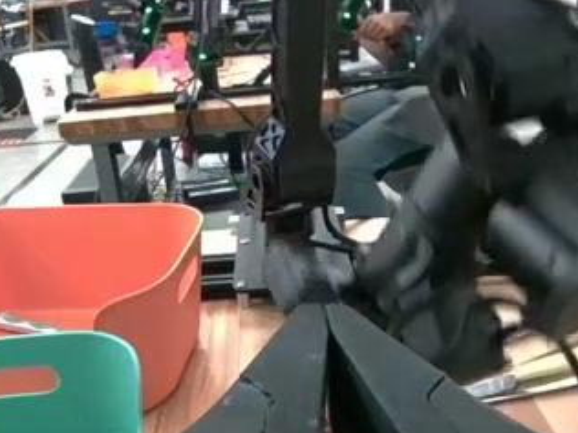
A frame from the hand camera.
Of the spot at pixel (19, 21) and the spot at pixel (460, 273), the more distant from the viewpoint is the spot at pixel (19, 21).
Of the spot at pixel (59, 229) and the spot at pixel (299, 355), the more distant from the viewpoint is the spot at pixel (59, 229).
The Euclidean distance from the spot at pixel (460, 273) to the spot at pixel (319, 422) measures 30.4cm.
